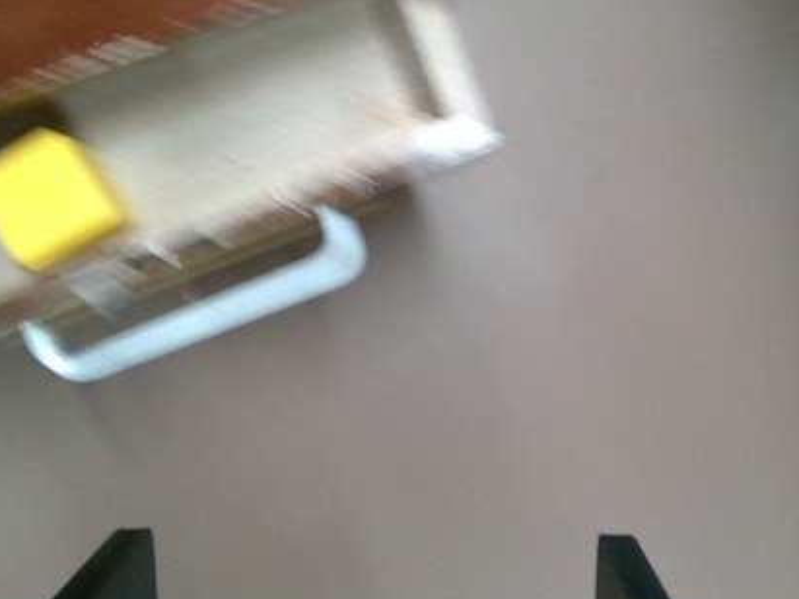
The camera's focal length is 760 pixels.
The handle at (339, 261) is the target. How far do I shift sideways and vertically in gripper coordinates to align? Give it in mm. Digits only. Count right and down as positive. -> [-47, -33]
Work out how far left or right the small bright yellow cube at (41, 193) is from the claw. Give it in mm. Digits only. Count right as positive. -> -172
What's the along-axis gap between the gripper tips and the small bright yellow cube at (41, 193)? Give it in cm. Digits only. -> 20.2
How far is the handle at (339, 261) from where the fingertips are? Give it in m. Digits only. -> 0.337
